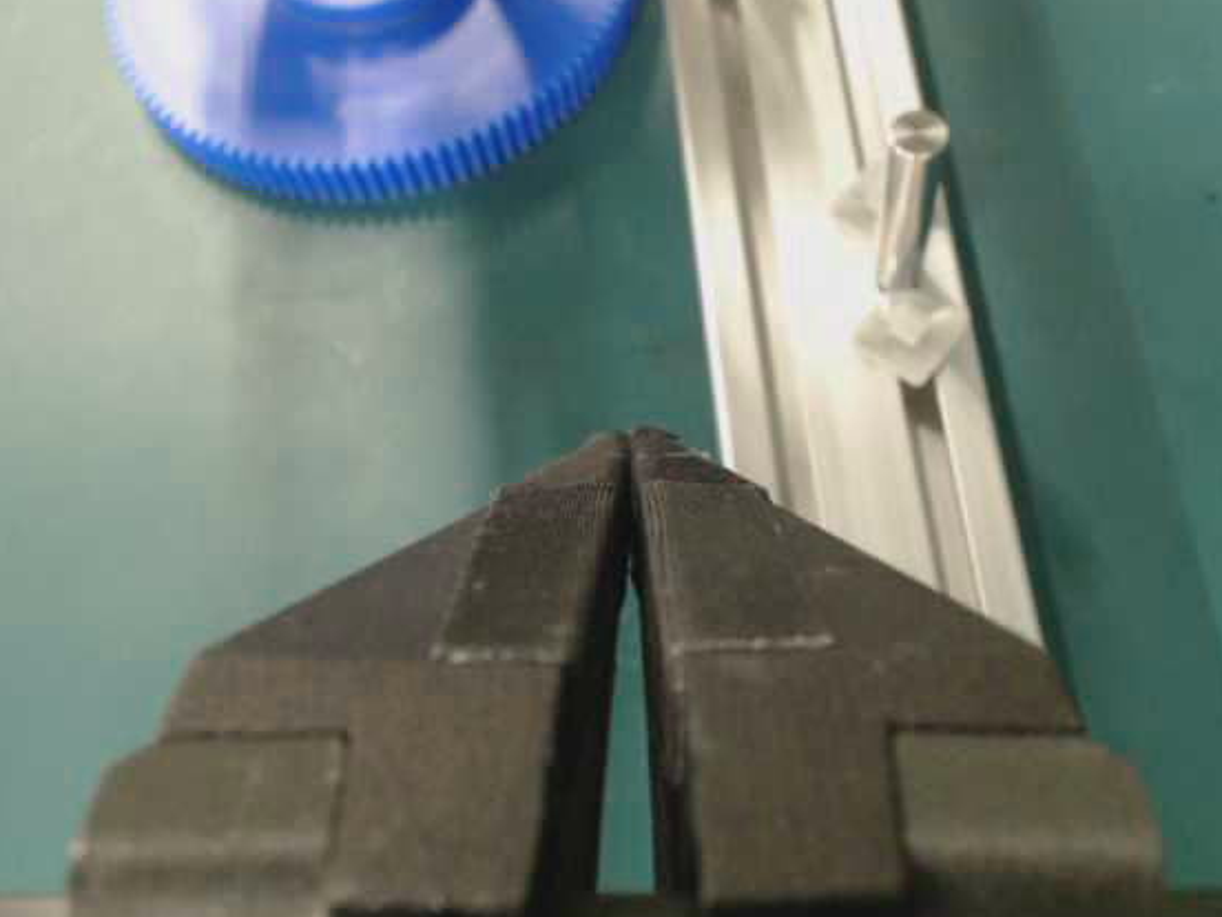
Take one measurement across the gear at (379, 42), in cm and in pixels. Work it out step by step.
Actual size: about 13.7 cm
Edge pixels: (111, 42), (618, 42)
Apparent size = 618 - 111 = 507 px
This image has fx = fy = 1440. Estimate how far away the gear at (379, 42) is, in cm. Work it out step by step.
Depth = focal length * actual size / apparent size = 1440 * 13.7 / 507 = 38.9 cm
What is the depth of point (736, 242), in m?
0.339
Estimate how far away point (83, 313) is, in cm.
36.3
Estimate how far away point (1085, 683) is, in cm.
30.3
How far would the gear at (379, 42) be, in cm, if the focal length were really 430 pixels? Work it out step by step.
Depth = focal length * actual size / apparent size = 430 * 13.7 / 507 = 11.6 cm
